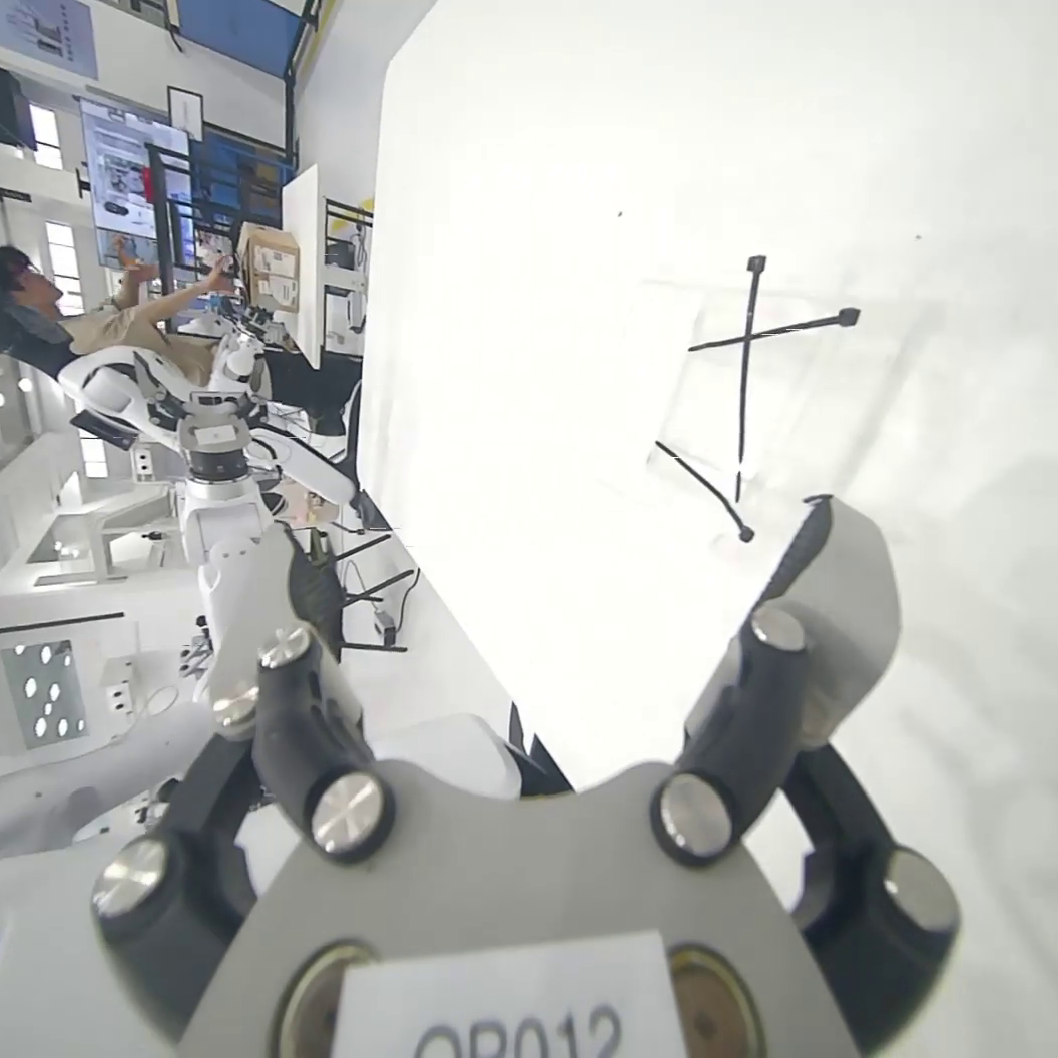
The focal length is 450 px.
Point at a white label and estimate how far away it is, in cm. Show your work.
Location: (576, 997)
Edges: (342, 994), (673, 994)
Size in the image = 673 - 342 = 331 px
True size ~ 3.2 cm
Distance from the camera = focal length * true size / size in the image = 450 * 3.2 / 331 = 4.4 cm
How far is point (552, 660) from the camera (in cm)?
34.7
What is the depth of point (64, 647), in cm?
348.7
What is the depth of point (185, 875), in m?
0.06
